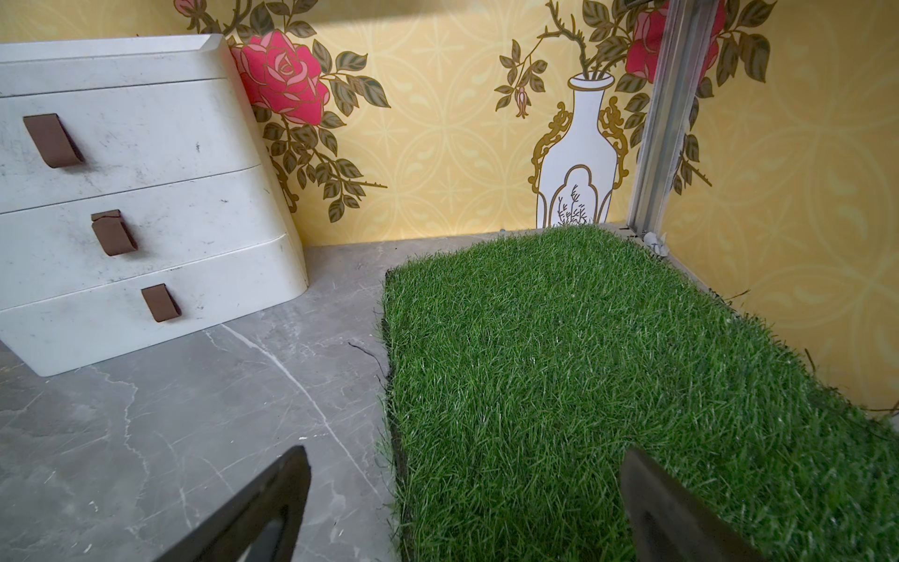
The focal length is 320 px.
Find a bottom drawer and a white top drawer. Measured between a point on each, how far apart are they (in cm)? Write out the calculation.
Bottom drawer: at (239, 291), depth ≈ 38.5 cm
White top drawer: at (160, 133), depth ≈ 29.8 cm
Gap across the image ≈ 14.2 cm
Depth gap = 38.5 - 29.8 = 8.7 cm
Distance = sqrt(gap across the image^2 + depth gap^2) = sqrt(14.2^2 + 8.7^2) = 16.7 cm
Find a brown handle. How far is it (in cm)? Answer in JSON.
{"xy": [110, 229], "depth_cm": 30.2}
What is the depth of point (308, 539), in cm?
20.3
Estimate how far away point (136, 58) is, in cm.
27.1
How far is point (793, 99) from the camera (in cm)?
30.0
